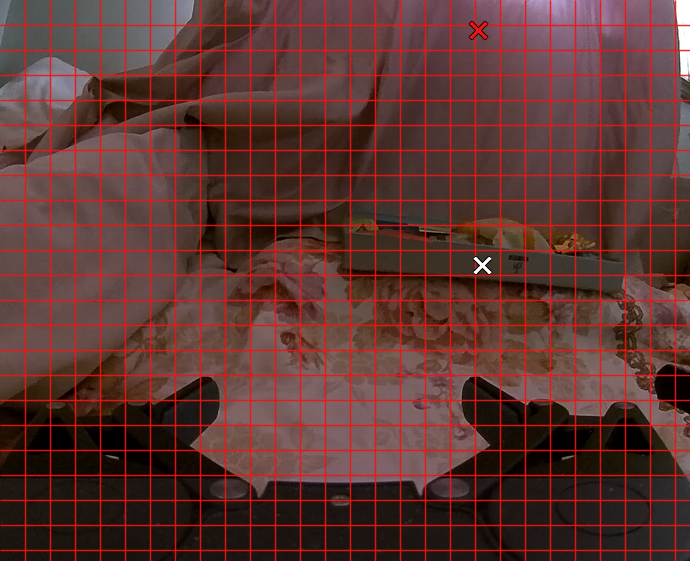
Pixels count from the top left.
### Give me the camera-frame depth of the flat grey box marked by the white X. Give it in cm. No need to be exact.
The flat grey box marked by the white X sits about 36 centimetres away.

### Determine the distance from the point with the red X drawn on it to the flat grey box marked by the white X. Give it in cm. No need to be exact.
I'd say 53 centimetres.

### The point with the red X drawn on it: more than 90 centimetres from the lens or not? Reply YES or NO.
NO

